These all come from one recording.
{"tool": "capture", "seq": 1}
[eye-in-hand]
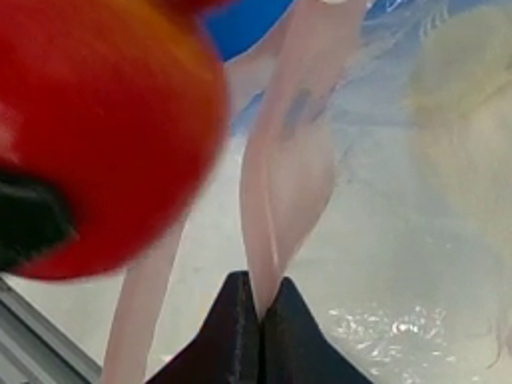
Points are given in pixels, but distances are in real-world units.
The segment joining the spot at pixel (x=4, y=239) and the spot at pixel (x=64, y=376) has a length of 51.0 cm.
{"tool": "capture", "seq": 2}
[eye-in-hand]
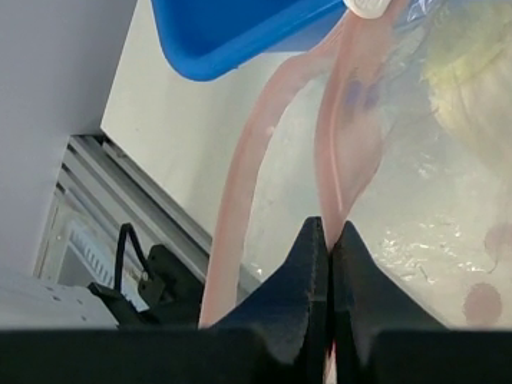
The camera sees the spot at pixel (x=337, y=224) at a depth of 13.9 cm.
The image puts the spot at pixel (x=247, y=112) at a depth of 53.1 cm.
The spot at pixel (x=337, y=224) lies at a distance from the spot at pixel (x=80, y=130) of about 66.5 cm.
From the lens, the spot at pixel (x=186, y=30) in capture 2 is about 40.2 cm away.
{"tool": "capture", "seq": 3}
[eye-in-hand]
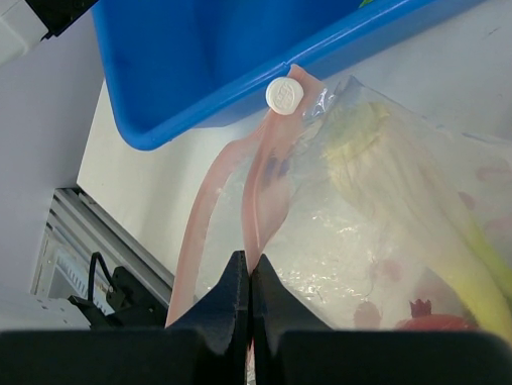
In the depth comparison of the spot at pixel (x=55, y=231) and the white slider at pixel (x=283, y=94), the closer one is the white slider at pixel (x=283, y=94).
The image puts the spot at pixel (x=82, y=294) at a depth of 66.0 cm.
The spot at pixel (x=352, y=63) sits 37.1 cm from the camera.
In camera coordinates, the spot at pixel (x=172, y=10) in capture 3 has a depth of 46.7 cm.
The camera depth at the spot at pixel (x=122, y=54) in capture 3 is 40.0 cm.
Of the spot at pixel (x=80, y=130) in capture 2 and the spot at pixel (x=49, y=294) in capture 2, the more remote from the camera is the spot at pixel (x=80, y=130) in capture 2.
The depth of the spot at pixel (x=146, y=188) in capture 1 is 15.0 cm.
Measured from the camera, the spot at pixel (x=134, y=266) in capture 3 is 57.7 cm away.
